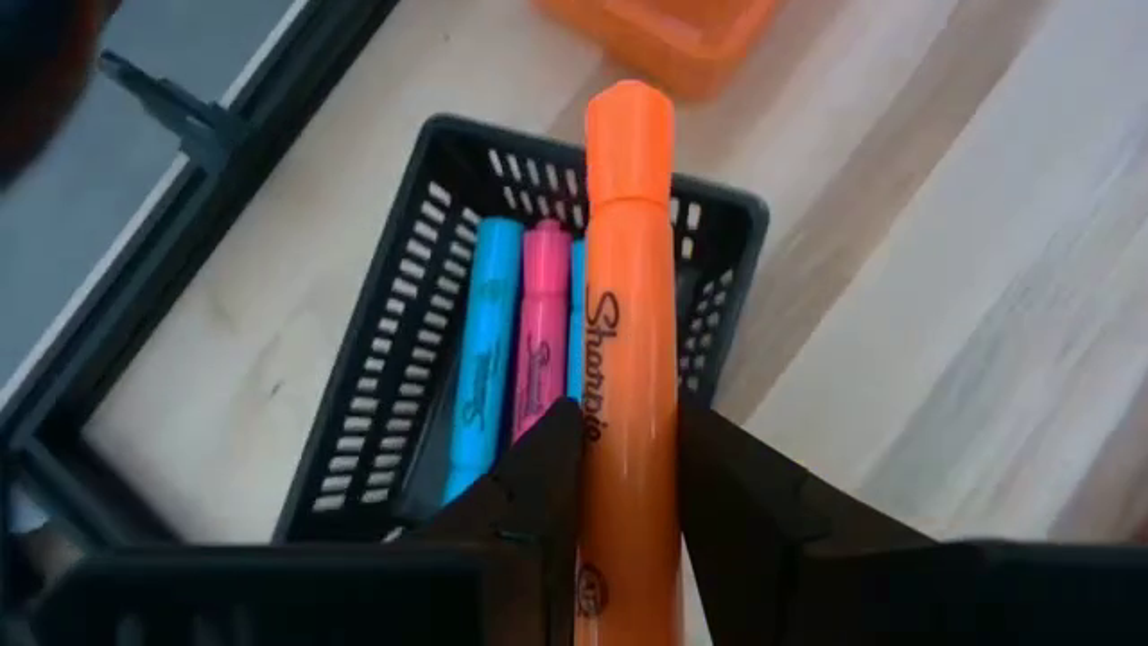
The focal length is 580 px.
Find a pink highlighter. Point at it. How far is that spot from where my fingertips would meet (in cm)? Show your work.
Where the fingertips would meet: at (631, 430), depth ≈ 11.0 cm
Pink highlighter: at (540, 386), depth ≈ 20.0 cm
Forward = object depth - fingertip depth = 20.0 - 11.0 = 9.0 cm
Right of the fingertips ≈ -2.3 cm
Down from the fingertips ≈ 0.1 cm
Total distance = sqrt(forward^2 + right^2 + down^2) = sqrt(9.0^2 + (-2.3)^2 + 0.1^2) = 9.3 cm
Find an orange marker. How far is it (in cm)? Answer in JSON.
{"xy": [628, 609], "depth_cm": 8.6}
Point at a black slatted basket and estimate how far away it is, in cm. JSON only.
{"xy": [485, 171], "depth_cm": 20.3}
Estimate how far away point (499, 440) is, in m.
0.21
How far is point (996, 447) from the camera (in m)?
0.20
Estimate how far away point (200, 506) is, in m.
0.24
